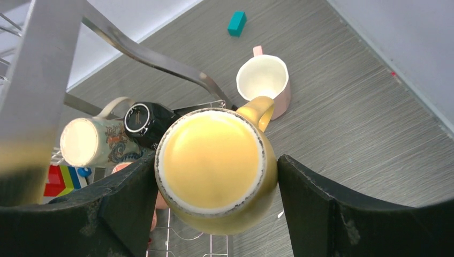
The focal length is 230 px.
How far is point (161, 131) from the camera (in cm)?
36.5
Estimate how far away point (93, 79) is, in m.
0.663
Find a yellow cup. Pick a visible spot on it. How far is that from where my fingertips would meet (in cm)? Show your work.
Where the fingertips would meet: at (219, 159), depth ~ 14.9 cm
Yellow cup: at (216, 163), depth ~ 11.5 cm
Ahead = object depth - fingertip depth = 11.5 - 14.9 = -3.4 cm
Right of the fingertips ~ -0.1 cm
Down from the fingertips ~ -0.2 cm
Distance = sqrt(ahead**2 + right**2 + down**2) = sqrt((-3.4)**2 + (-0.1)**2 + (-0.2)**2) = 3.4 cm
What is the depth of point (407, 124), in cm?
37.7
